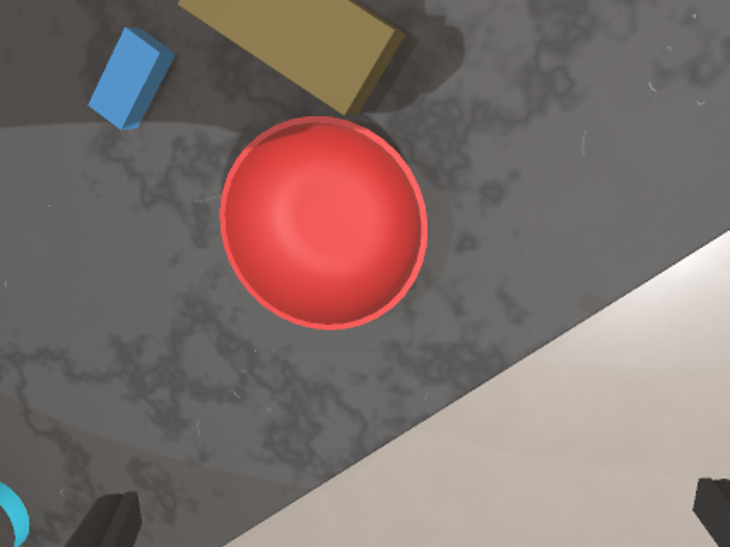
How far away does the bowl located at (x=323, y=223) sit from the point where this was shot? -> 0.374 metres
How far away does the spot at (x=523, y=375) sit from the point where this was shot? -> 1.074 metres
How far away does the block located at (x=291, y=19) sit from the point where this was shot? -> 0.325 metres
How far away does the spot at (x=209, y=142) sit from the point where this was shot? -> 0.382 metres
How far away does the spot at (x=424, y=129) sit from the point where this was shot? -> 0.352 metres
How far away does the spot at (x=553, y=373) sit from the point where this was shot? -> 1.062 metres
